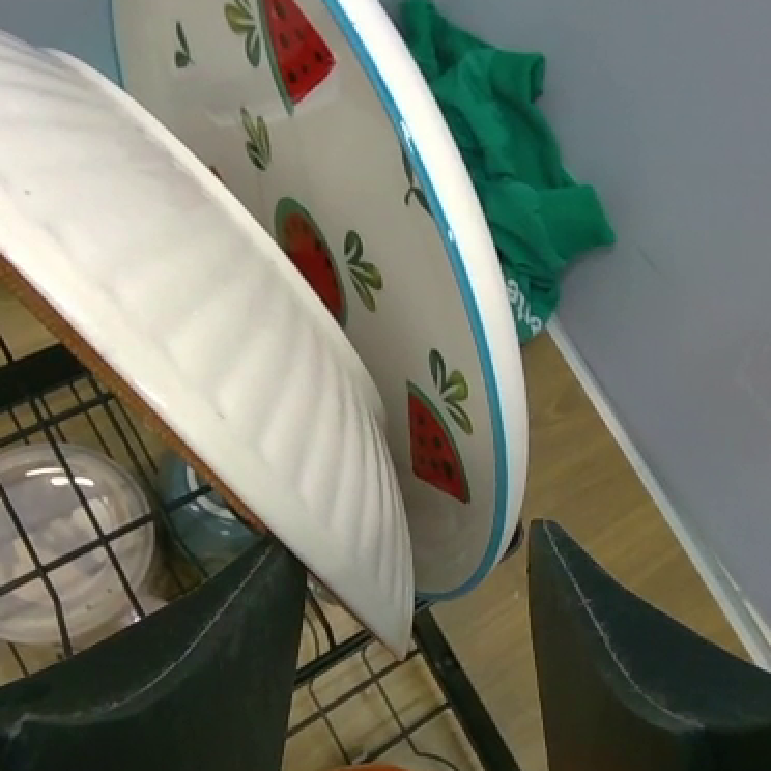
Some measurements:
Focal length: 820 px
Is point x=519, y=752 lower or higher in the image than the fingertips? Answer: Lower
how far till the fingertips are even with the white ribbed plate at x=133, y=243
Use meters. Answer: 0.018 meters
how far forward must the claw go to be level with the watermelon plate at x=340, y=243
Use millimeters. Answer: 96 millimeters
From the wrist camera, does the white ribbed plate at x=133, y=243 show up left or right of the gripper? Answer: Left
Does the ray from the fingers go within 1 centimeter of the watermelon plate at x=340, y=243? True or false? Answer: False
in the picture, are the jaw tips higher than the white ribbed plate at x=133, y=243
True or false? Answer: False
